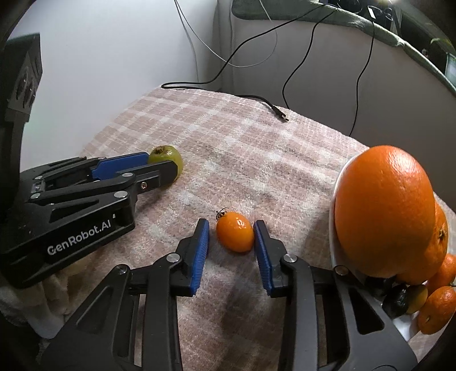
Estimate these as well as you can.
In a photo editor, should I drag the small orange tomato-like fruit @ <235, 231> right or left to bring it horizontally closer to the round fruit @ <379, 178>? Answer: right
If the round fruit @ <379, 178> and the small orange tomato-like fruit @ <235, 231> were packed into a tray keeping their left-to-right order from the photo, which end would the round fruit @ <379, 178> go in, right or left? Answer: right
